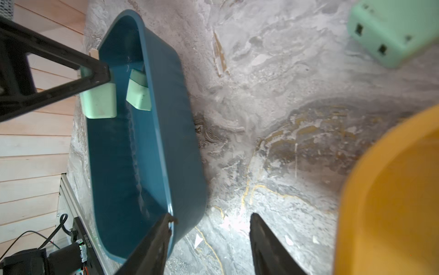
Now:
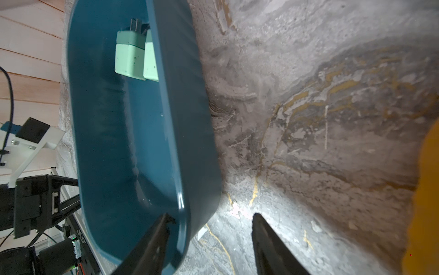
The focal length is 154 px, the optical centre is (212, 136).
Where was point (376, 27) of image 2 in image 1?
[329, 88]
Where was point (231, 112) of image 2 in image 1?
[224, 140]
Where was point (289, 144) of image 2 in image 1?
[268, 171]
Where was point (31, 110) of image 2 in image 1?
[48, 121]
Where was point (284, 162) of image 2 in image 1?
[265, 186]
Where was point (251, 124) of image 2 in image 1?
[240, 152]
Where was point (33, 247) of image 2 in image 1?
[44, 249]
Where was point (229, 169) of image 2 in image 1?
[222, 188]
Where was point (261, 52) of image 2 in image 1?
[248, 95]
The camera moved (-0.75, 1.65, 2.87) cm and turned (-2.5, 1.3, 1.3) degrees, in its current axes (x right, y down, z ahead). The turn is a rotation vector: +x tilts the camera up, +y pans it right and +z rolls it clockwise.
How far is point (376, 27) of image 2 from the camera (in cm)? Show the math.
In image 1: (329, 88)
Lens distortion: small, but non-square pixels can throw off triangulation
Depth ≈ 8.5 cm
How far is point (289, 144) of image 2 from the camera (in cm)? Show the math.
In image 1: (268, 171)
Lens distortion: small
Corrected for the turn = (268, 171) rotated by (2.5, -1.3, -1.3) degrees = (264, 163)
Parallax in x = 264 − 289 = -25 px
Pixels from centre = 264 − 212 = 52 px
Depth = (focal length × move right − pixels from centre × move ahead) / parallax = (154 × (-0.75) − 52 × 2.87) / (-25) = (-115.5 − 149.24) / (-25) = -264.74 / (-25) = 10.6 cm
